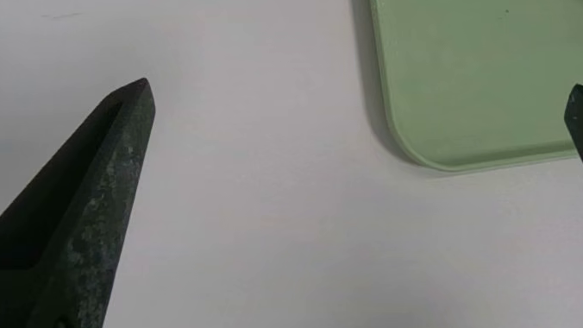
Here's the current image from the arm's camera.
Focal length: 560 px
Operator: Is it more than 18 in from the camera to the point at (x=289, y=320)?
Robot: No.
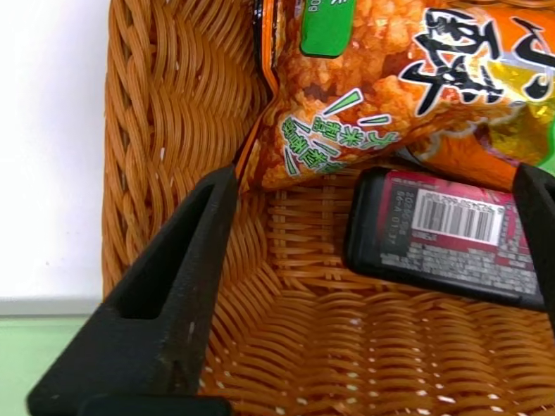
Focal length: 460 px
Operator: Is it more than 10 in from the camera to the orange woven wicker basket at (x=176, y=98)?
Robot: No.
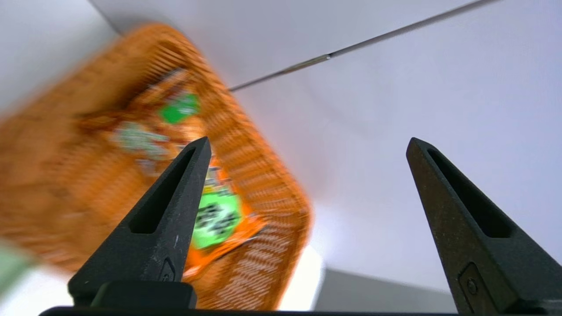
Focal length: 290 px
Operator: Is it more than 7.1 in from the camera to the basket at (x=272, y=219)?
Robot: Yes.
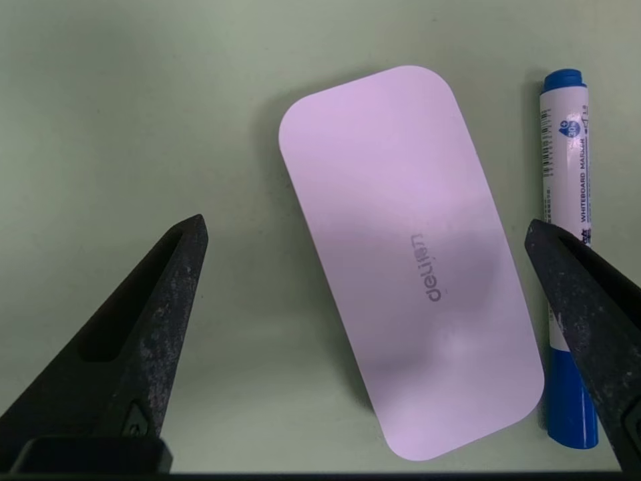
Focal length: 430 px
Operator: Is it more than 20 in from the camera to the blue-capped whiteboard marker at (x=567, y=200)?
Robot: No.
